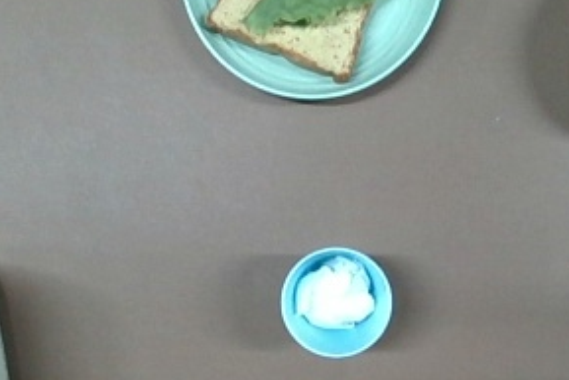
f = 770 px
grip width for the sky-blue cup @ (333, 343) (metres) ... 0.08
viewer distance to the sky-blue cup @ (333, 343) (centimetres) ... 58
